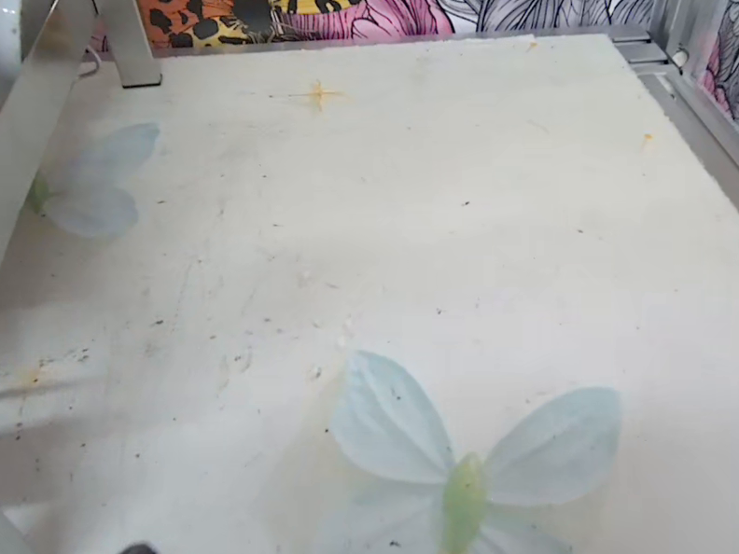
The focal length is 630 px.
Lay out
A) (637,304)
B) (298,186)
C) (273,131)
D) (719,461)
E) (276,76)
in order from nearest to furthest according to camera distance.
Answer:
1. (719,461)
2. (637,304)
3. (298,186)
4. (273,131)
5. (276,76)

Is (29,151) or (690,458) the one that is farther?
(29,151)

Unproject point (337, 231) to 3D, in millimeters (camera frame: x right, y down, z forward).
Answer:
(-12, -20, 295)

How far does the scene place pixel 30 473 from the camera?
0.752 feet

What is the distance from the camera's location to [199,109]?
36.3 centimetres

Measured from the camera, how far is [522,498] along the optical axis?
20.9 centimetres

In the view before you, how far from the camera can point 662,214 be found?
0.290m

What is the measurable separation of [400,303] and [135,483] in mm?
109

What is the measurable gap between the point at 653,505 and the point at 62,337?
22.4 centimetres

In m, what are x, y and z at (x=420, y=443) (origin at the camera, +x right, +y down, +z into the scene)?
(0.020, 0.054, 0.225)

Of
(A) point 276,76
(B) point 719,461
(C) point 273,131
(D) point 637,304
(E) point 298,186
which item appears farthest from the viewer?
(A) point 276,76

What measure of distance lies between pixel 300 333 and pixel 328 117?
0.464 ft

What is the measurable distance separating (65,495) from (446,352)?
0.132m

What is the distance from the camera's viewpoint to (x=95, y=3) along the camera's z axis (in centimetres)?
34.1

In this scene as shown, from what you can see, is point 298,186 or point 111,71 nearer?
point 298,186

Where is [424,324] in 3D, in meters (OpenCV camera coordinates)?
(0.024, 0.018, 0.257)

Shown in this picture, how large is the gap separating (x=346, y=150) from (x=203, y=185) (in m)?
0.072

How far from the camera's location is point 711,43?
42.6 cm

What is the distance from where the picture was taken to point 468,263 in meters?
0.277

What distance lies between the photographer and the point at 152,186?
0.321m

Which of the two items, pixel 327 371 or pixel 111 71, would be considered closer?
pixel 327 371

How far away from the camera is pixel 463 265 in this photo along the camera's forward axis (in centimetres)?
27.7

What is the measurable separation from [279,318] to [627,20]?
14.39 inches
